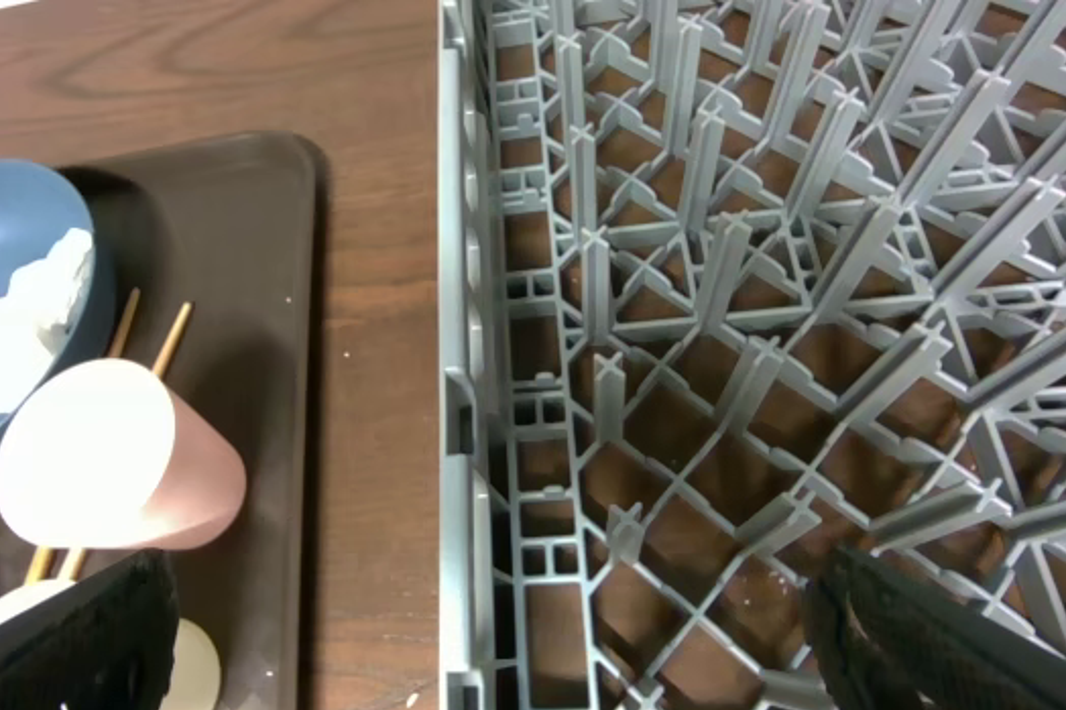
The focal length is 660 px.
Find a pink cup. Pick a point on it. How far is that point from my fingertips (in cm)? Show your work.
Where the fingertips would meet: at (480, 605), depth ≈ 9.5 cm
Pink cup: at (119, 470), depth ≈ 25.3 cm
Forward = object depth - fingertip depth = 25.3 - 9.5 = 15.8 cm
Right of the fingertips ≈ -14.0 cm
Down from the fingertips ≈ 0.7 cm
Total distance = √(forward² + right² + down²) = √(15.8² + (-14.0)² + 0.7²) = 21.1 cm
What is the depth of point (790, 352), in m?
0.31
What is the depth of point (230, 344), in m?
0.37
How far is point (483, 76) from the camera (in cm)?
37.1
